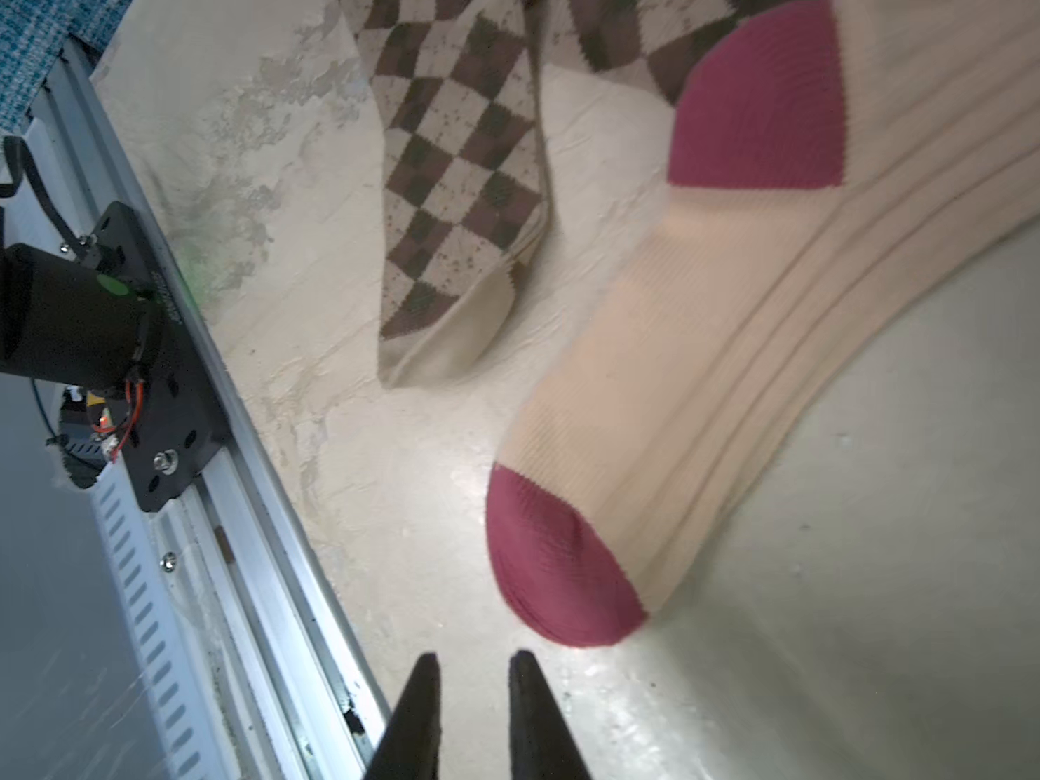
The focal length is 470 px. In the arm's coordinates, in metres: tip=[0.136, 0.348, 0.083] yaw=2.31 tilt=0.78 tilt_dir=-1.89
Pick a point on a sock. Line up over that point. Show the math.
Sock: pixel (882, 132)
Spot straight below the gripper: (559, 628)
Gap right in the picture ~ 0.098 m
Gap up in the picture ~ 0.134 m
Picture right, in the arm's axes = (cos(yaw), sin(yaw)) = (cos(2.31), sin(2.31)) = (-0.674, 0.739)
Picture up, in the arm's axes = (-sin(yaw), cos(yaw)) = (-0.739, -0.674)
Move = gap right * picture right + gap up * picture up = 0.098 * (-0.674, 0.739) + 0.134 * (-0.739, -0.674) = (-0.165, -0.018) m
Goal = tip + move = (0.136, 0.348) + (-0.165, -0.018) = (-0.029, 0.330) m
Length of the move = sqrt((-0.165)**2 + (-0.018)**2) = 0.166 m
Lined up before moving (within 0.02 m)? 0.166 >= 0.02, so no
